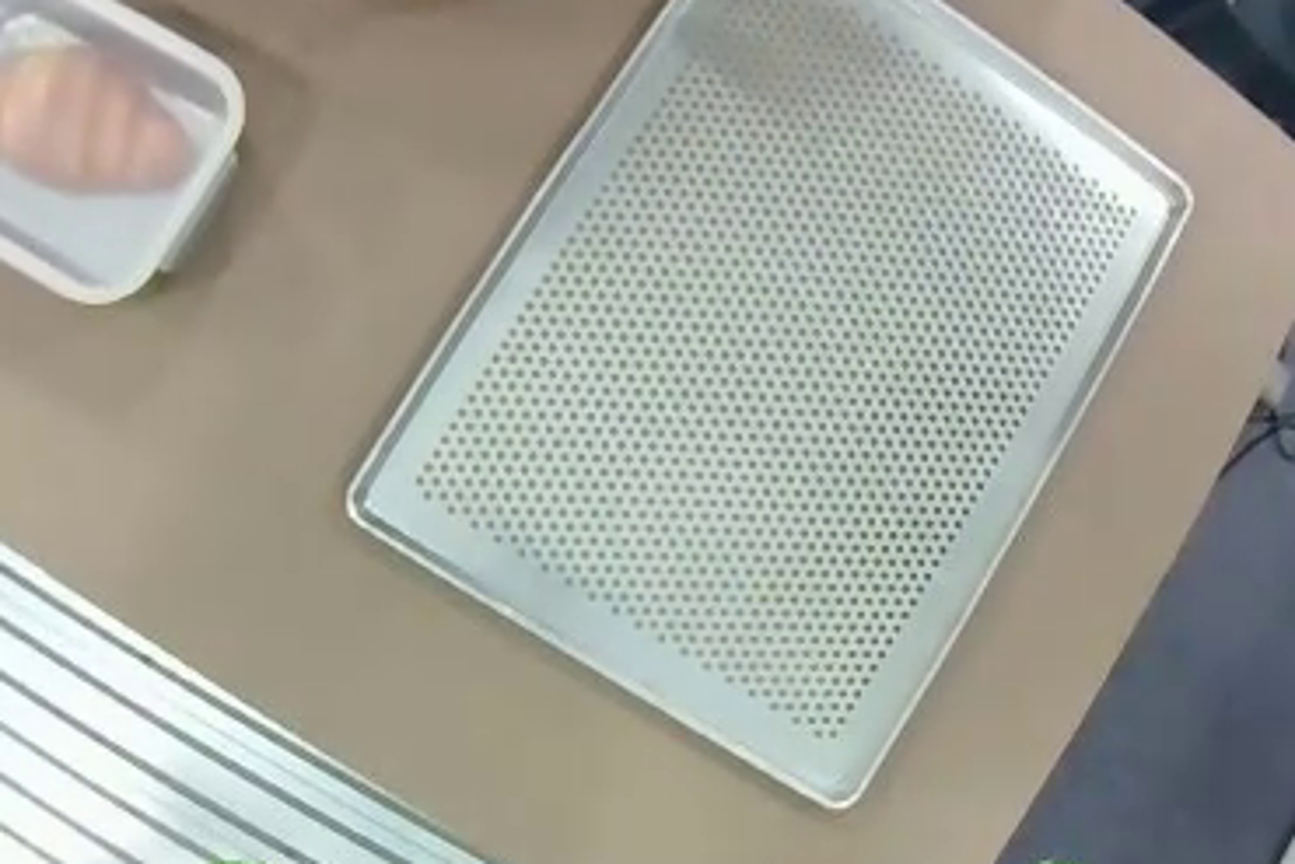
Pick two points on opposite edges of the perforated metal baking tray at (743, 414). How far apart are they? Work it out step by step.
Physical size ~ 30.7 cm
Opposite edges: (541, 193), (1034, 499)
Apparent size = sqrt((1034 - 541)**2 + (499 - 193)**2) = 580 px
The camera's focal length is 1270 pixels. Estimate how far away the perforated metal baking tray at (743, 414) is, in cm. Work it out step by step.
Distance from the camera = focal length * physical size / apparent size = 1270 * 30.7 / 580 = 67.2 cm
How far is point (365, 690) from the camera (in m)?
0.632
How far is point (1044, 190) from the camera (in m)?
0.663
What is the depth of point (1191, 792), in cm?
166.0
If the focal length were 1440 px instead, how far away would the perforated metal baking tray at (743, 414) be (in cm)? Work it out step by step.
Distance from the camera = focal length * physical size / apparent size = 1440 * 30.7 / 580 = 76.2 cm
